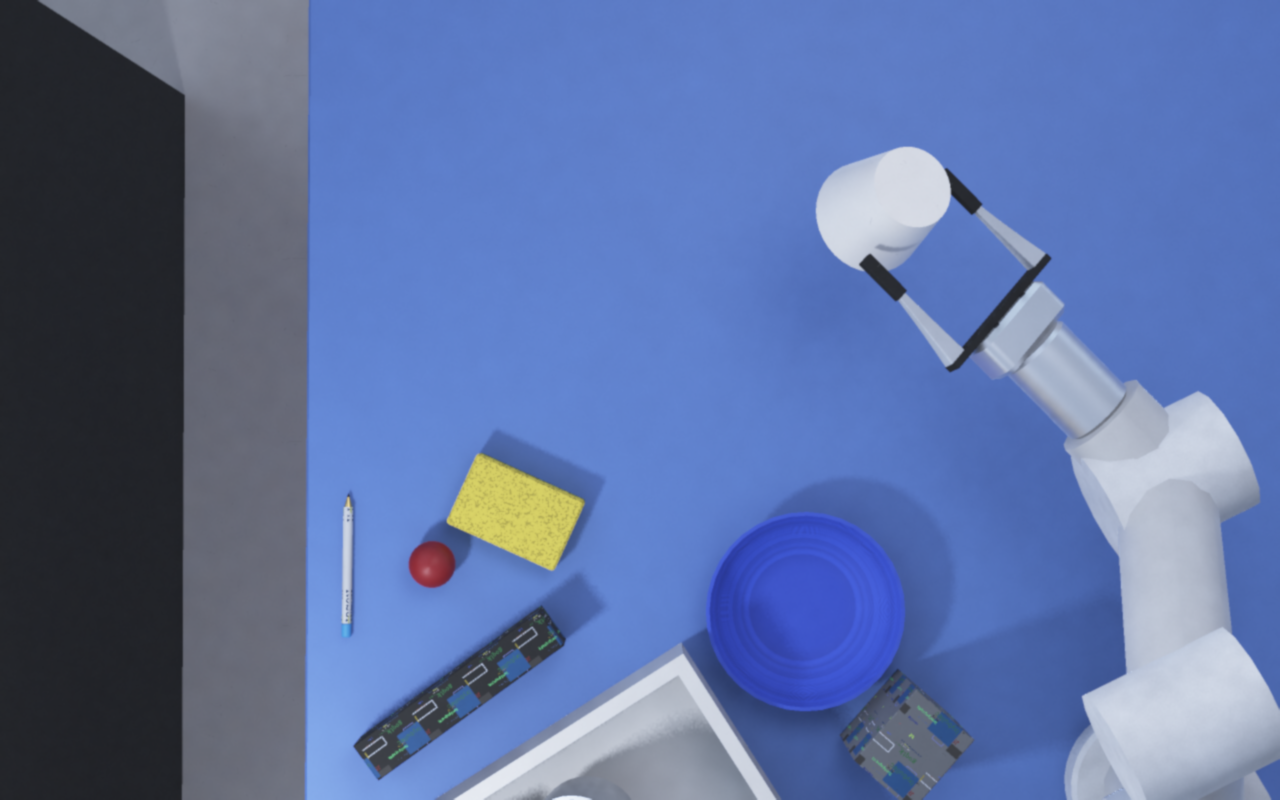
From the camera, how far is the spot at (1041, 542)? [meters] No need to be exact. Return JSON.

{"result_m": 1.8}

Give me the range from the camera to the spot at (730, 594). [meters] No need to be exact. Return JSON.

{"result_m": 1.7}

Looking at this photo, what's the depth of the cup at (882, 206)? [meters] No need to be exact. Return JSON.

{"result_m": 1.5}

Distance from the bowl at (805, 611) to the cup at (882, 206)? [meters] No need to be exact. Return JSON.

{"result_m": 0.4}

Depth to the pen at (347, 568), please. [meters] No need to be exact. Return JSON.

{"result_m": 1.8}

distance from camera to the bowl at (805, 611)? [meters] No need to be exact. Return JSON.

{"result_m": 1.8}

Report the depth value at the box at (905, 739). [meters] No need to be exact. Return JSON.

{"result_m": 1.6}

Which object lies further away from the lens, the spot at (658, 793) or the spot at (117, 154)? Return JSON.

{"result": "spot at (117, 154)"}

